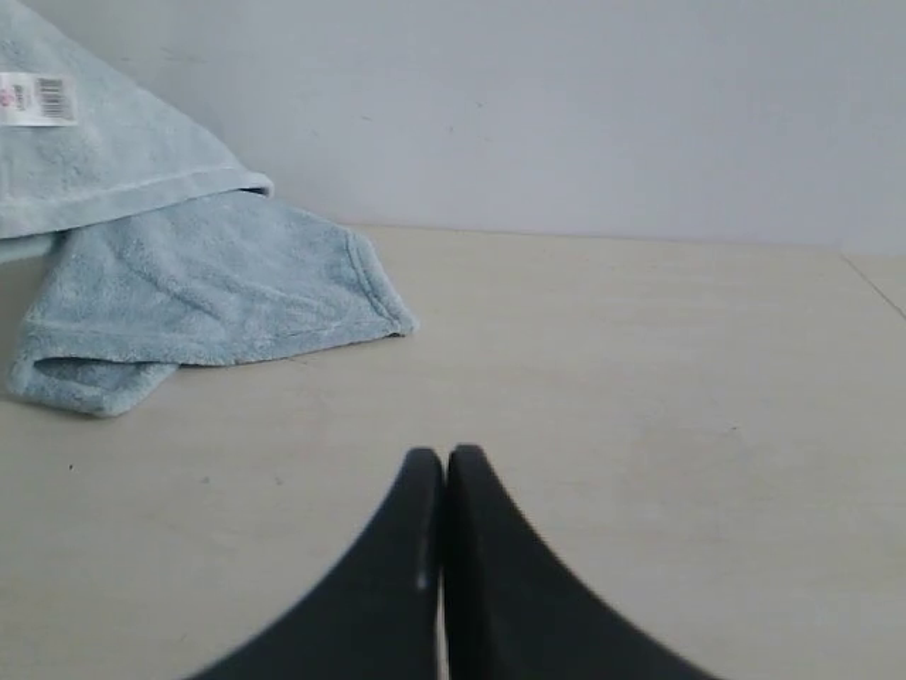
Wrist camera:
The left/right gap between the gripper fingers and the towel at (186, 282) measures 17.7cm left.
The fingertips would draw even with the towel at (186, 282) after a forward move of 36.1cm.
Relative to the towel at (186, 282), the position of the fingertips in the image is lower.
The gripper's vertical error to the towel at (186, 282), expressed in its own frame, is 7.6cm down.
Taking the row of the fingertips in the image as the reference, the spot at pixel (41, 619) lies below it.
